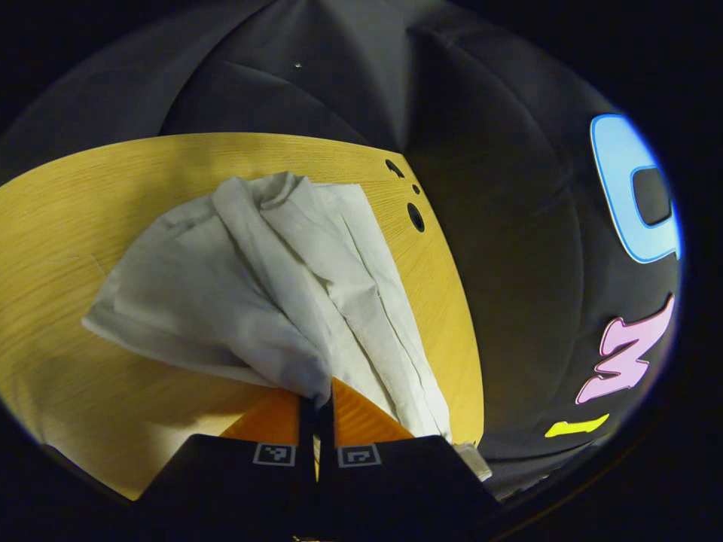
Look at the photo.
The surface at 178,129 has a depth from the camera of 247 mm.
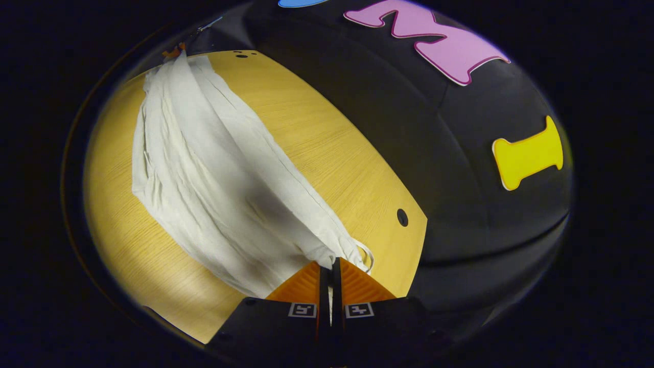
The surface at 320,140 has a depth from the camera of 352 mm.
